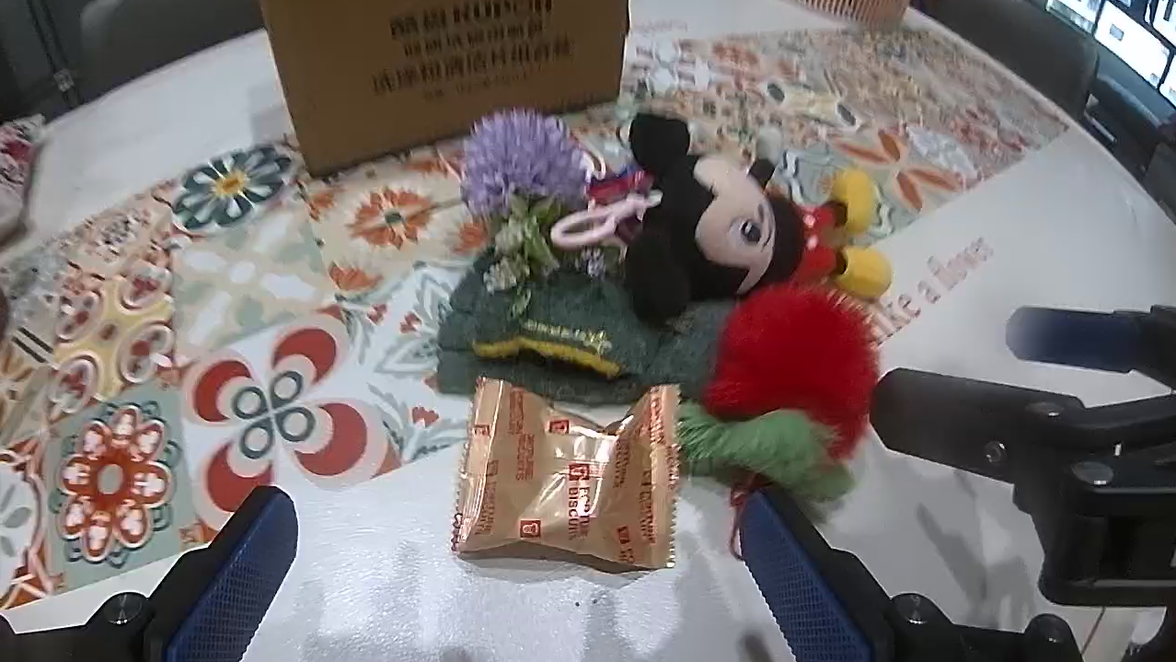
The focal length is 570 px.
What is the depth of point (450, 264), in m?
0.29
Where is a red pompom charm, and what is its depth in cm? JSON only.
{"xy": [792, 344], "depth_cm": 17.7}
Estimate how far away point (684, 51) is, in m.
0.47
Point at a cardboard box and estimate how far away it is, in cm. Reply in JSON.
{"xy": [409, 17], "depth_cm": 28.6}
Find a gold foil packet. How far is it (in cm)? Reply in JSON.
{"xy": [552, 478], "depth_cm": 18.4}
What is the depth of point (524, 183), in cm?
22.7
